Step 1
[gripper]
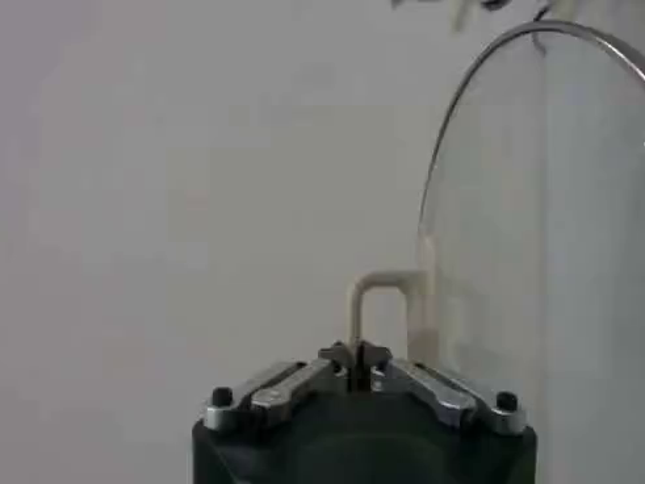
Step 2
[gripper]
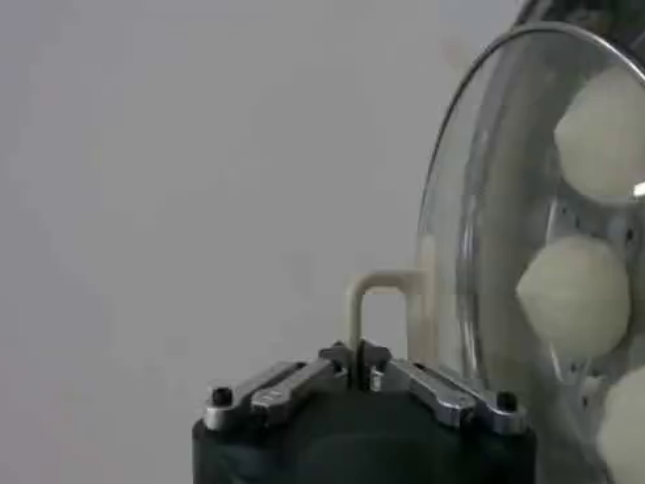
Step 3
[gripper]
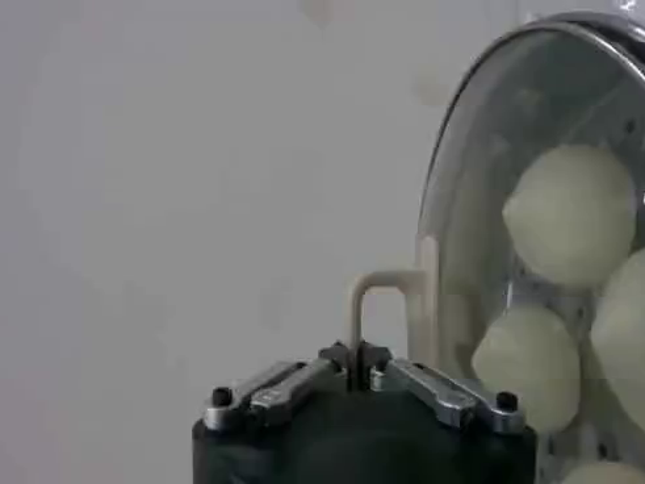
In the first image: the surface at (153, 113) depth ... 600 millimetres
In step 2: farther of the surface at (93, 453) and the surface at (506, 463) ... The surface at (93, 453)
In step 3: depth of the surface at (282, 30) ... 618 millimetres
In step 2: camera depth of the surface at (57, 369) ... 532 millimetres
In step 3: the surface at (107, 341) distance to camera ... 531 millimetres
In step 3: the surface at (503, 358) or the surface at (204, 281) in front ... The surface at (503, 358)
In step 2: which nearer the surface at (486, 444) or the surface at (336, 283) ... The surface at (486, 444)
